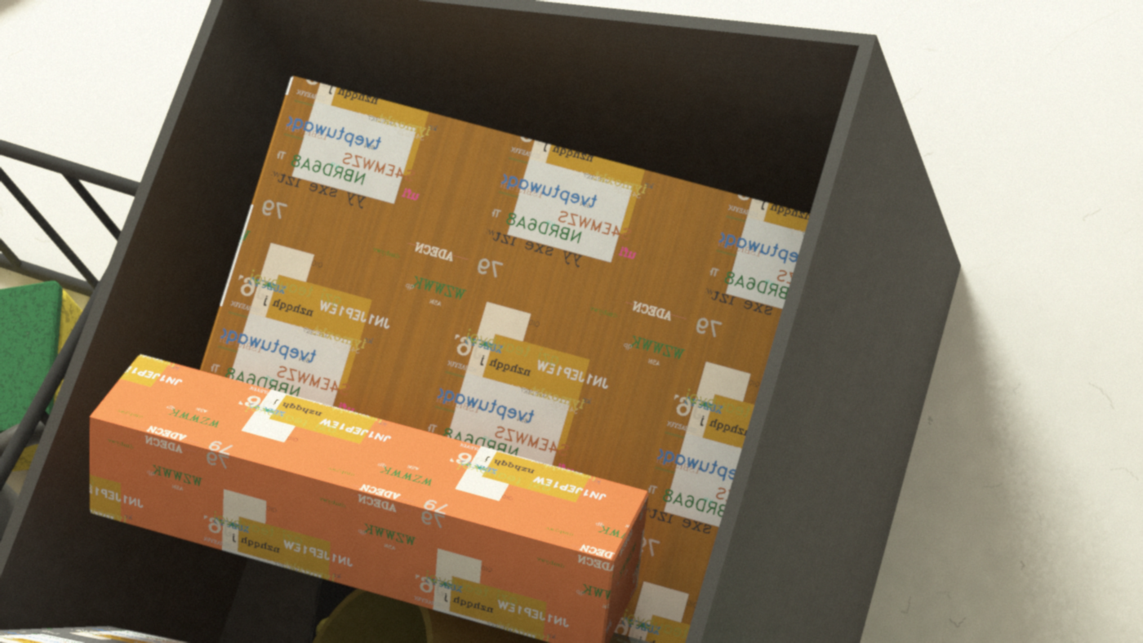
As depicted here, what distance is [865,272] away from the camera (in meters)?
1.129

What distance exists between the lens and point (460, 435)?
1103 mm

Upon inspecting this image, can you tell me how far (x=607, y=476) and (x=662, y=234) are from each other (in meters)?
0.088

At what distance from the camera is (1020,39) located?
128.8cm

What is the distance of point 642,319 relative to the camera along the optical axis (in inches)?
43.60

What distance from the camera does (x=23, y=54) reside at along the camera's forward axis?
4.704 ft

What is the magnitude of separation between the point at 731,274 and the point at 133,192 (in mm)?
244

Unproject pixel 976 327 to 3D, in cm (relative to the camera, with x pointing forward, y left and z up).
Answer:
(123.3, -15.8, -0.2)

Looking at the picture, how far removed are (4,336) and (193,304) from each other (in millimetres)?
146

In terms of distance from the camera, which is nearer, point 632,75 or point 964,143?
point 632,75

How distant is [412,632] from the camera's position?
1164 mm

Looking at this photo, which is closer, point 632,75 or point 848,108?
point 848,108

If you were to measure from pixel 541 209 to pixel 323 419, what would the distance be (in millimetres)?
110

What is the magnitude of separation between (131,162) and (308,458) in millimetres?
359

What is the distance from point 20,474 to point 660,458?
349mm

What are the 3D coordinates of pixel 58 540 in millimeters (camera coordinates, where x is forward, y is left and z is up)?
(1135, 184, -79)

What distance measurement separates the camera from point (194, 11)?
1.417m

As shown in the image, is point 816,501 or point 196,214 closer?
point 816,501

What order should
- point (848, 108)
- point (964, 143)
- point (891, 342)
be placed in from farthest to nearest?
point (964, 143), point (891, 342), point (848, 108)

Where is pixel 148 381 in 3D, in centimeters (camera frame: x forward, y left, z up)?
(109.2, 14.6, -2.1)

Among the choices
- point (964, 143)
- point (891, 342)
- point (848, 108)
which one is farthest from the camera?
point (964, 143)

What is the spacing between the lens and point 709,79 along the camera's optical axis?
1.158 metres

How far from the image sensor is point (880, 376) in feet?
3.818
